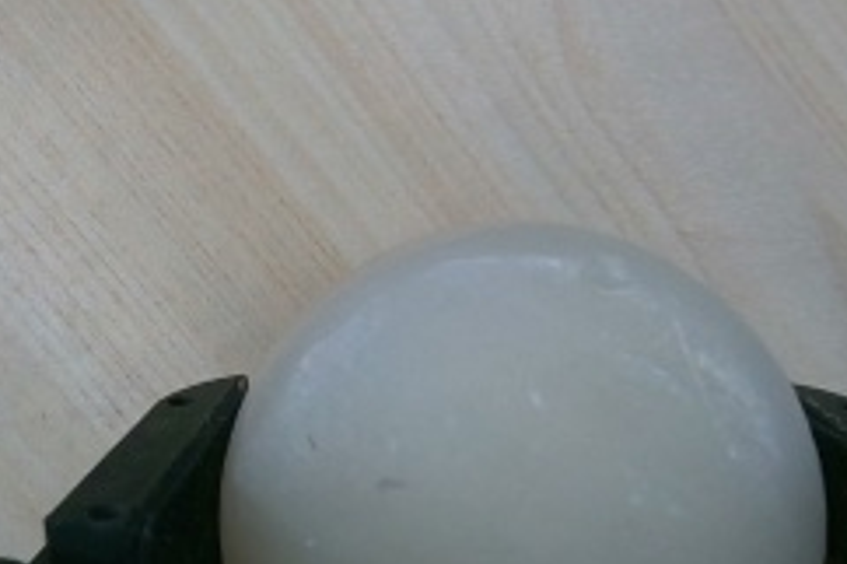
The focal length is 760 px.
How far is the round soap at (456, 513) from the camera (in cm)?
7.9
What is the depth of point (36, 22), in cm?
12.8
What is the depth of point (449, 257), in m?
0.08
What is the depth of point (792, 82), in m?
0.13
